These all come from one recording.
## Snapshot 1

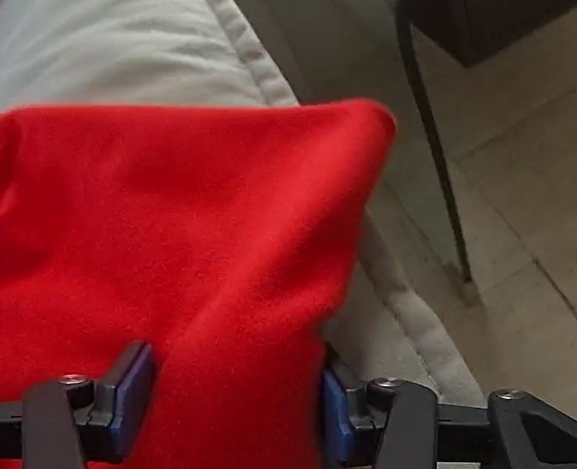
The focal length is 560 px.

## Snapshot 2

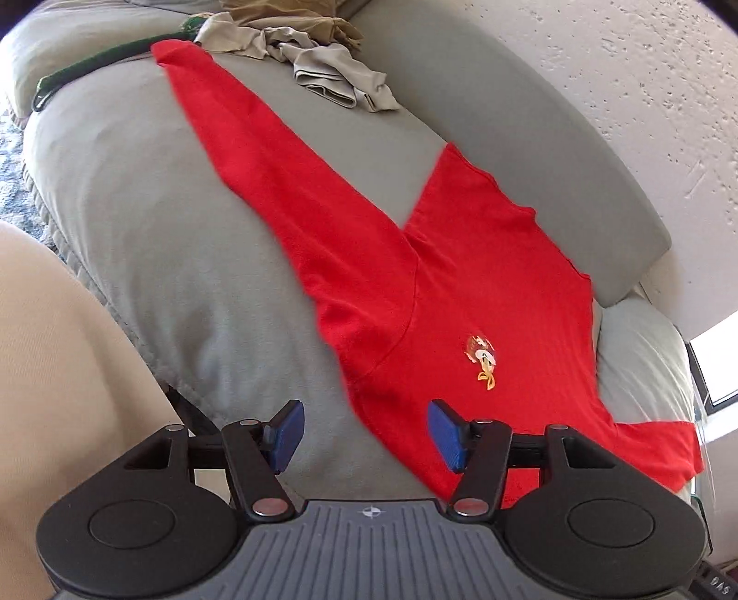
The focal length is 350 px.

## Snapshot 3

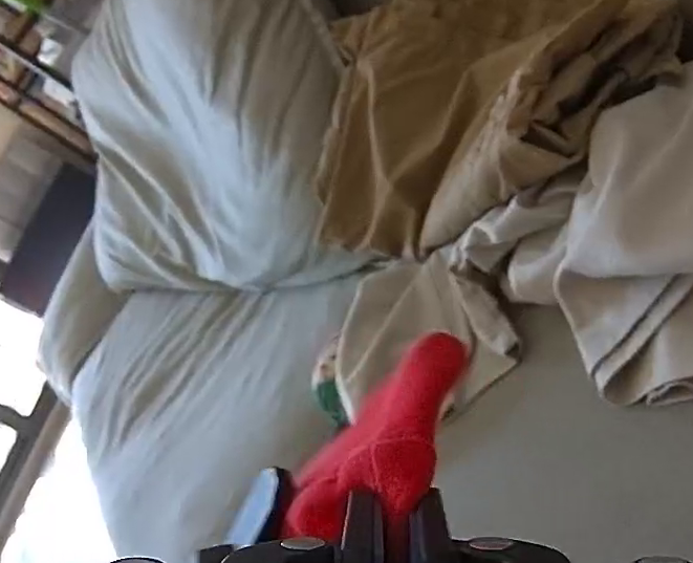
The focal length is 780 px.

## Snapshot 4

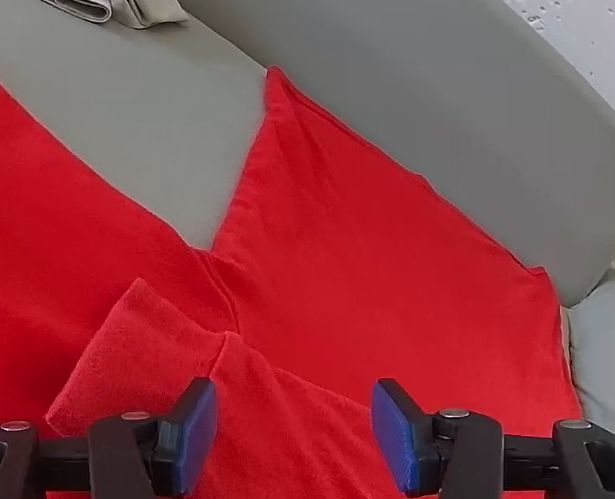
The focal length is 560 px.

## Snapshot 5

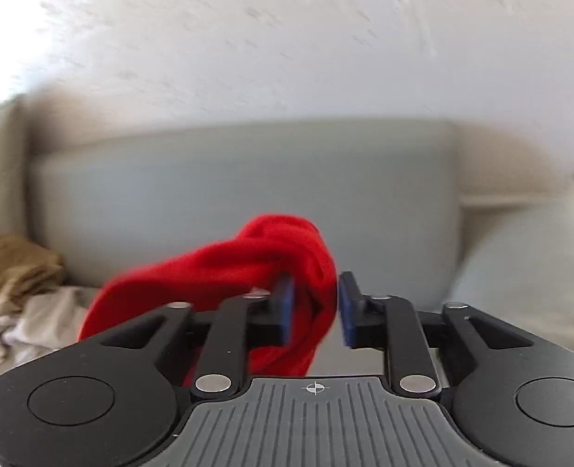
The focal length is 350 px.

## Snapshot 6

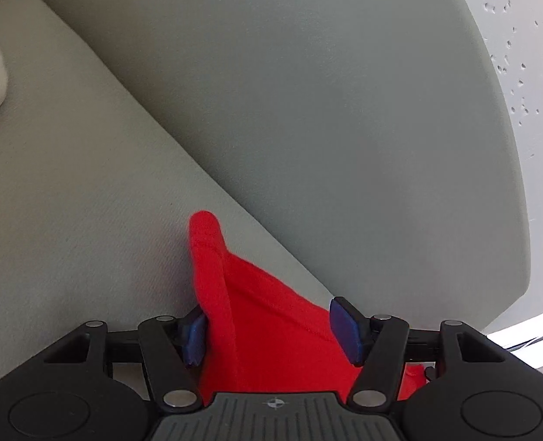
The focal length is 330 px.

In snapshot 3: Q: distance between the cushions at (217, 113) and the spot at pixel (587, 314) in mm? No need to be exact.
Roughly 414 millimetres
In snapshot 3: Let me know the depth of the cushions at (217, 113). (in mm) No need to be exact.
Roughly 677 millimetres
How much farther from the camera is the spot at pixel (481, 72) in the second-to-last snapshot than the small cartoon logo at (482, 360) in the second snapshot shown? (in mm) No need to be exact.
154 millimetres
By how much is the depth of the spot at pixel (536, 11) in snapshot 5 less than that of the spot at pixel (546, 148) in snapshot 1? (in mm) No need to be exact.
308 millimetres
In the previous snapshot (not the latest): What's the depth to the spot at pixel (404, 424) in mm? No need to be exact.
Roughly 48 millimetres
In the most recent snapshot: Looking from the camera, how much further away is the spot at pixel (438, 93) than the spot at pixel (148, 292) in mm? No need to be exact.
Roughly 91 millimetres
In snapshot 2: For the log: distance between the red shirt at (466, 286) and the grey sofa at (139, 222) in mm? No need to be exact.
Roughly 289 millimetres
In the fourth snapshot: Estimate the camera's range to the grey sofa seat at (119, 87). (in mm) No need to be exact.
Roughly 349 millimetres
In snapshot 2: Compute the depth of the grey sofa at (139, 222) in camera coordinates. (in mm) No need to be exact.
Roughly 177 millimetres
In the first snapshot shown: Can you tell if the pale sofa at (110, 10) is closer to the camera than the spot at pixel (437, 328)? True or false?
False
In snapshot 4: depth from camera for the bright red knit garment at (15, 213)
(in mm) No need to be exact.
Roughly 185 millimetres
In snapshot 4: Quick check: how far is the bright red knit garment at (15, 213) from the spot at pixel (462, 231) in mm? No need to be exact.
Roughly 467 millimetres
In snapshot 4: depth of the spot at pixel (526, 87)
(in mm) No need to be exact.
Roughly 619 millimetres
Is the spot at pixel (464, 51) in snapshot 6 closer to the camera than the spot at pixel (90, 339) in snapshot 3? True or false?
True
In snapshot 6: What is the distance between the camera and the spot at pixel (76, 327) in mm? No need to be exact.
Roughly 93 millimetres
